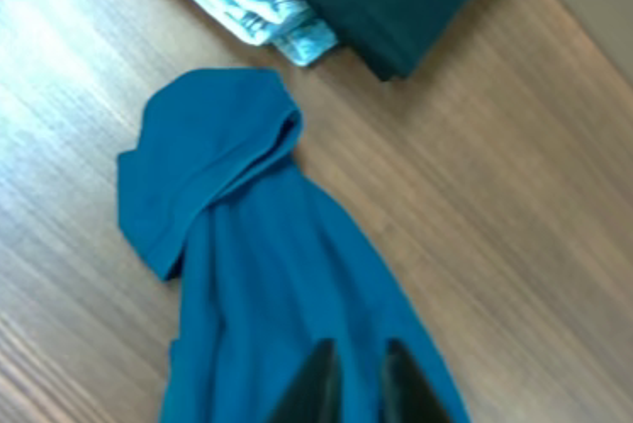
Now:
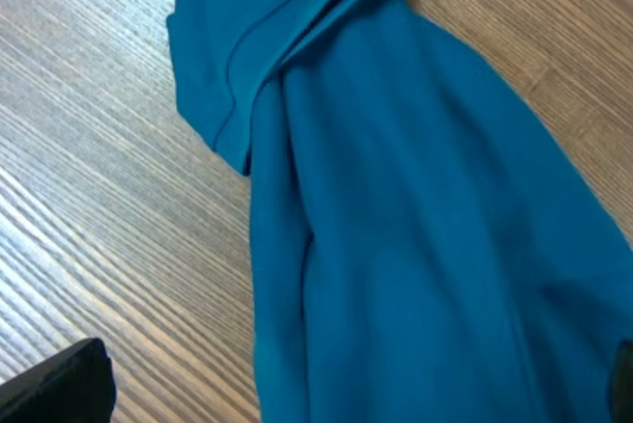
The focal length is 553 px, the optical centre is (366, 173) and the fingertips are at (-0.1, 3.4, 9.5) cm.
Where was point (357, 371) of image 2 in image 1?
out of view
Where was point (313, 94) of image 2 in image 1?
[232, 223]
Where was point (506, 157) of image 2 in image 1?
[359, 281]
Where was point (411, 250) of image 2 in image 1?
[291, 343]
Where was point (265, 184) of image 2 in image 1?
[196, 282]
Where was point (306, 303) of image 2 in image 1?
[216, 375]
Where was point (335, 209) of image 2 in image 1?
[240, 309]
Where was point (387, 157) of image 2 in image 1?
[279, 274]
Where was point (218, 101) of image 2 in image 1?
[155, 221]
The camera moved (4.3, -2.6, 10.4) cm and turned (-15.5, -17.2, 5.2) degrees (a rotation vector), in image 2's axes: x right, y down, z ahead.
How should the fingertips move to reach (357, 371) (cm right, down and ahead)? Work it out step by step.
In image 1: out of view, so can't triangulate
Estimated depth ≈ 23.4 cm
Right of the camera = (x − centre x) × depth / focal length = (357 − 366) × 23.4 / 553 = -0.4 cm
Down from the camera = (y − centre y) × depth / focal length = (371 − 173) × 23.4 / 553 = 8.4 cm
Offset = (right, down, depth) − fingertips = (-0.4, 8.4, 23.4) − (-0.1, 3.4, 9.5) = (-0.3, 5.0, 13.9) cm
Would closing now pinch that exact spot? no
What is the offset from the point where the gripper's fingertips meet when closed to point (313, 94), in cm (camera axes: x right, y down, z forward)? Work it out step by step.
In image 1: (232, 223)
Lens distortion: small
Without the rotation = (232, 223) rotated by (15.5, 17.2, -5.2) degrees = (399, 76)
Parallax in x = 399 − 313 = 86 px
Pixels from centre = 399 − 366 = 33 px
Depth = (focal length × move right − pixels from centre × move ahead) / parallax = (553 × 4.3 − 33 × 10.4) / 86 = (2377.9 − 343.2) / 86 = 2034.7 / 86 = 23.7 cm
Right of the camera = (x − centre x) × depth / focal length = (313 − 366) × 23.7 / 553 = -2.3 cm
Down from the camera = (y − centre y) × depth / focal length = (94 − 173) × 23.7 / 553 = -3.4 cm
Offset = (right, down, depth) − fingertips = (-2.3, -3.4, 23.7) − (-0.1, 3.4, 9.5) = (-2.2, -6.8, 14.2) cm
Would closing now pinch that exact spot? no
